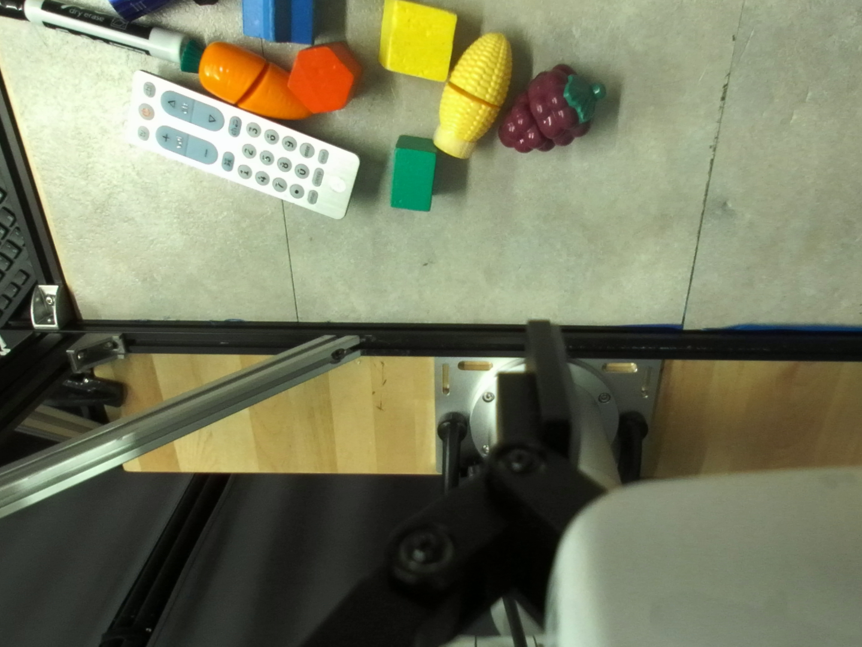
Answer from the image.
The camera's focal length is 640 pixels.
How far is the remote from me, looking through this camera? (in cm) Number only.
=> 41.6
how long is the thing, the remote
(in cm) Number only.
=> 15.1
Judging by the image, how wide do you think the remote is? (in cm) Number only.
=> 4.8
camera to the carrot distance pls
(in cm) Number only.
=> 39.5
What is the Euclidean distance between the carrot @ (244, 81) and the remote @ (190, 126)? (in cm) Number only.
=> 5.2
